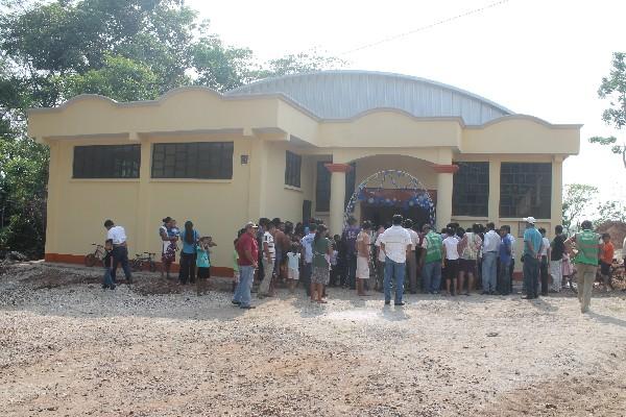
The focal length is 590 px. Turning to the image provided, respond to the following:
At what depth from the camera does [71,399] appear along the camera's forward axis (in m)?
5.60

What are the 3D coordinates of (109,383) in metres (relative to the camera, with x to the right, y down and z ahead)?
(-2.12, 1.81, 6.08)

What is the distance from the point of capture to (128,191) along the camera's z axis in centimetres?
1631

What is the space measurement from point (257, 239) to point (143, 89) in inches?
574

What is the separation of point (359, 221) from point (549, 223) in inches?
213

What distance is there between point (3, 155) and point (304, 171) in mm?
11574

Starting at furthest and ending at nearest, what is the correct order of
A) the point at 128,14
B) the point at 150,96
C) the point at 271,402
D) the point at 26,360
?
the point at 128,14 > the point at 150,96 > the point at 26,360 > the point at 271,402

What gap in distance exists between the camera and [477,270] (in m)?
13.2

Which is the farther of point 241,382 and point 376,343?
point 376,343

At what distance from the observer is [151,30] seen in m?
34.7

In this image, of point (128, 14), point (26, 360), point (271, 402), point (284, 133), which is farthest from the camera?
point (128, 14)

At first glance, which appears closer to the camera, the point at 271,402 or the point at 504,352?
the point at 271,402

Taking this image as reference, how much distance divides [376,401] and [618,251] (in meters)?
25.5

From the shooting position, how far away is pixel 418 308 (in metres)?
10.6

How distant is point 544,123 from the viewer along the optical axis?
53.2 feet

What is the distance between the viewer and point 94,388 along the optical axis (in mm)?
5926

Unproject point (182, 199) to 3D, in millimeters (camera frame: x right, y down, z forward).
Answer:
(-3491, -236, 15617)

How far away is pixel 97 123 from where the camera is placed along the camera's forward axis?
16.4 m

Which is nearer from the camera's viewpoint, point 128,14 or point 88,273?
point 88,273

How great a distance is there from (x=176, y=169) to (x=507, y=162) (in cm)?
933

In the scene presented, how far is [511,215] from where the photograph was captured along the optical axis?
16750 millimetres

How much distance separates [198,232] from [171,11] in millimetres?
24806

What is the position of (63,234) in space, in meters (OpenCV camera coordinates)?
(-7.36, 0.75, 17.25)
